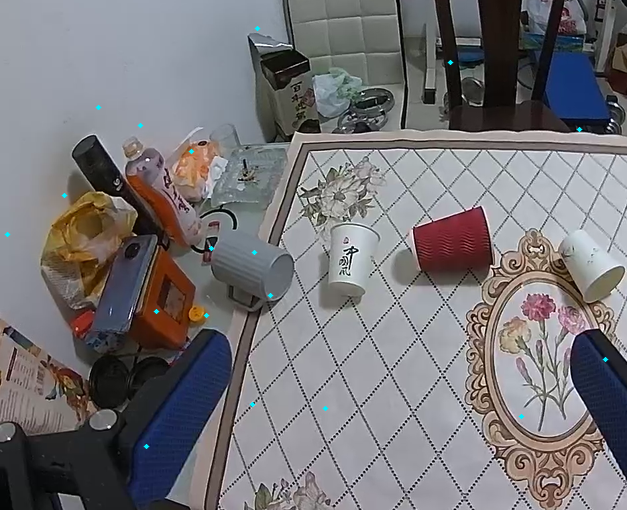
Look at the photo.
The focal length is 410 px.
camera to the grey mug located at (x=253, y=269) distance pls 57.5 centimetres
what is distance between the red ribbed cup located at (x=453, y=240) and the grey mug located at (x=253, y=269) 27.7 centimetres
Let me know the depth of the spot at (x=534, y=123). 117.6 centimetres
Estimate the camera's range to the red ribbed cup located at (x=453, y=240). 52.6 centimetres
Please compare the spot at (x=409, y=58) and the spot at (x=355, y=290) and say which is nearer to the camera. the spot at (x=355, y=290)
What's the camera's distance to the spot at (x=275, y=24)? 123.7 centimetres
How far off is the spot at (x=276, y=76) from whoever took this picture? 110.7 centimetres
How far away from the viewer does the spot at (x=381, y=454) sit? 45.9 centimetres
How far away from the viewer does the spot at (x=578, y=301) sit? 49.0 centimetres
